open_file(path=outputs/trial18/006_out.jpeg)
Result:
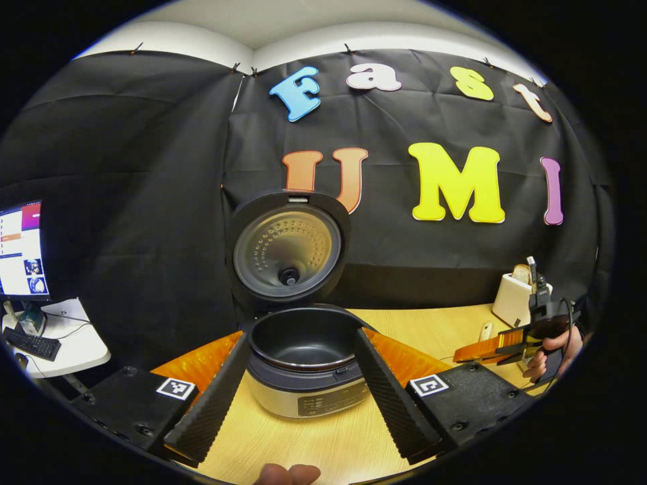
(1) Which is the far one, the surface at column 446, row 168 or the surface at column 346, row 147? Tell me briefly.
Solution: The surface at column 346, row 147, I'd say.
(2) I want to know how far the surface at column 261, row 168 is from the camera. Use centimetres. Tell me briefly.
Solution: Estimated at 76.6 centimeters.
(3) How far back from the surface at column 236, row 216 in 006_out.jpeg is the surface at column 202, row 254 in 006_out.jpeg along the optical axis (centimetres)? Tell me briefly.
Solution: Estimated 46.5 centimeters.
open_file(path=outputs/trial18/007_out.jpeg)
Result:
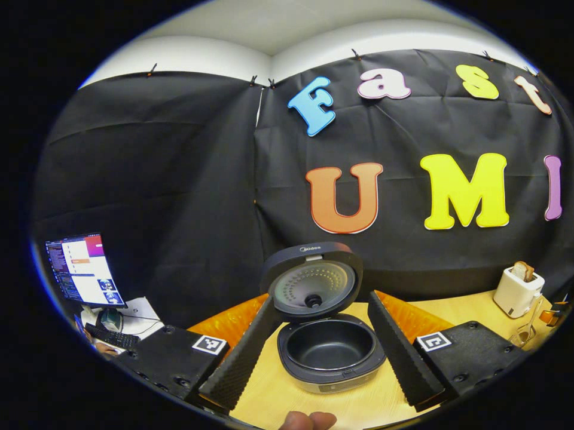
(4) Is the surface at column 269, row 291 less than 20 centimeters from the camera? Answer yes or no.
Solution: No
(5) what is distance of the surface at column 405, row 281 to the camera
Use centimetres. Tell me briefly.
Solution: Around 54.1 centimeters.
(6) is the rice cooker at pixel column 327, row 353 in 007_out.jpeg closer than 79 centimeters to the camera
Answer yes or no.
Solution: Yes
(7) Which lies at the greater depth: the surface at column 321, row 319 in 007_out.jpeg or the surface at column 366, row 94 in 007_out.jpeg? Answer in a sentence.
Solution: The surface at column 366, row 94 in 007_out.jpeg is further.
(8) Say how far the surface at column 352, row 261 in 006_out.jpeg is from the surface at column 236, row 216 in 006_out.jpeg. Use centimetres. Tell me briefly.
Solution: 46.1 centimeters or so.
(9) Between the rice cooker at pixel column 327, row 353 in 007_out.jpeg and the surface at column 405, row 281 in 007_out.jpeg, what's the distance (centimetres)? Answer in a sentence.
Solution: I get 40.4 centimeters.
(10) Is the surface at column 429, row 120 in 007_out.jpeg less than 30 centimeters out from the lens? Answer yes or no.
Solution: No
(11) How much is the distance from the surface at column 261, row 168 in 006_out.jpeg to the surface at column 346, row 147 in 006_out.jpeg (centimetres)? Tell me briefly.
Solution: Close to 34.0 centimeters.
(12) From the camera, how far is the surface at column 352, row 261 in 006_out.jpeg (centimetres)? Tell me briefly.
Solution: Around 66.9 centimeters.
